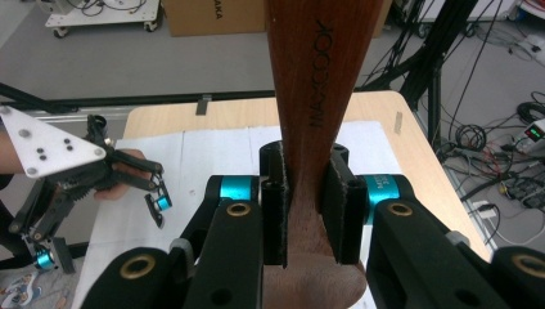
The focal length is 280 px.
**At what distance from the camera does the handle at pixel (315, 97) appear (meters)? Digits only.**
0.068

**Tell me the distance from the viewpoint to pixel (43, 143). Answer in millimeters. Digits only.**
252

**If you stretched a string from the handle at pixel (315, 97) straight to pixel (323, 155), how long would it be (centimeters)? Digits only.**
2.3

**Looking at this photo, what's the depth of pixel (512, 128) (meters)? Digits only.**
1.429

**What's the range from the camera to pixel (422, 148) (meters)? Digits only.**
0.543

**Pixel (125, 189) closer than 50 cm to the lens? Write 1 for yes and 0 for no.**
1

